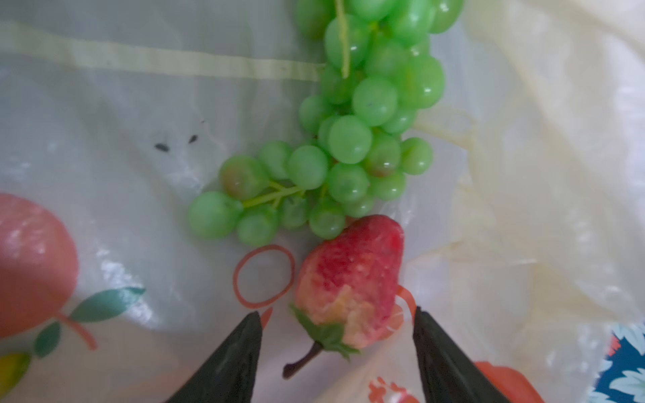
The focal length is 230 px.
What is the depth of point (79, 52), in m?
0.074
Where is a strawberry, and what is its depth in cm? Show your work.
Pixel: (348, 277)
Edges: (295, 290), (393, 306)
Apparent span = sqrt((393 - 295)^2 + (306 - 290)^2) = 99 px
Physical span ≈ 5.0 cm
Distance = focal length * physical span / apparent span = 230 * 5.0 / 99 = 11.6 cm
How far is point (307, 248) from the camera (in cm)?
13.3
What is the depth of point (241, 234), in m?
0.098
